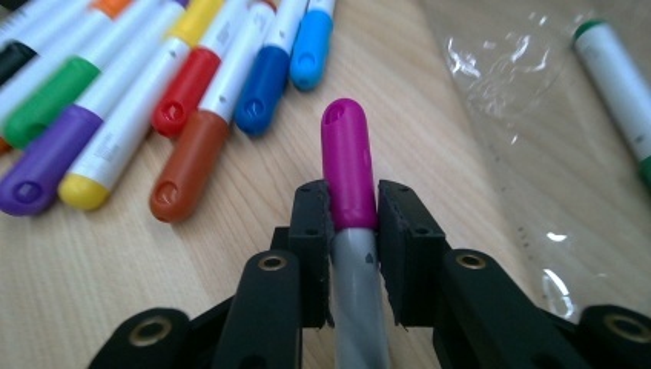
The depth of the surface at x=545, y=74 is 6.9 inches.
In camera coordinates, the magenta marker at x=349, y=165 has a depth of 4.0 inches.
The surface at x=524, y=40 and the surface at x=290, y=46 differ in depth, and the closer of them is the surface at x=290, y=46.
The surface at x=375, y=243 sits 3.7 inches from the camera.
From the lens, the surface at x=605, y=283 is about 4.8 inches away.
